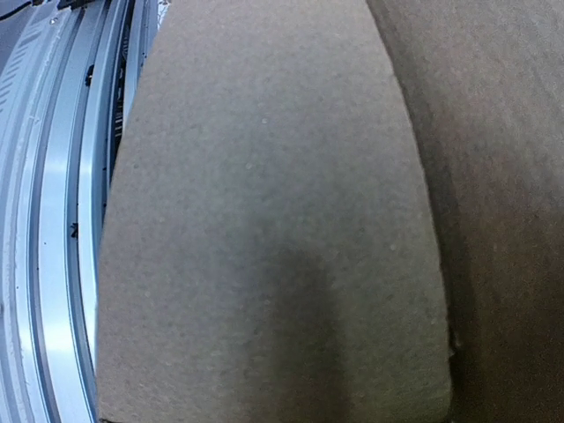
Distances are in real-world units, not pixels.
> Based on this photo, what's the distance between the spot at x=92, y=211 and the spot at x=72, y=38? Tell me briefly.
Roughly 18.8 cm.
> Under 8.6 cm from the camera, the spot at x=72, y=38? Write 1 for yes and 0 for no.
0
> Camera-to-spot at x=77, y=163 range? Tell me briefly.
About 14.9 cm from the camera.
> Which sits in front relative to the camera, the spot at x=52, y=93 or the spot at x=97, y=24? Tell me briefly.
The spot at x=52, y=93, I think.
> From the camera's point of view, is the spot at x=74, y=78 more than 40 cm away? Write 1 for yes and 0 for no.
0
> Tell me how far into the scene the spot at x=53, y=246 sits, measured from the camera. Tell me briefly.
About 12.8 cm.
> Could you estimate how far the spot at x=92, y=211 is from the camera? Tell me briefly.
Around 13.9 cm.
> What's the distance between the spot at x=74, y=78 and the spot at x=97, y=24? Tell me briefly.
About 7.8 cm.
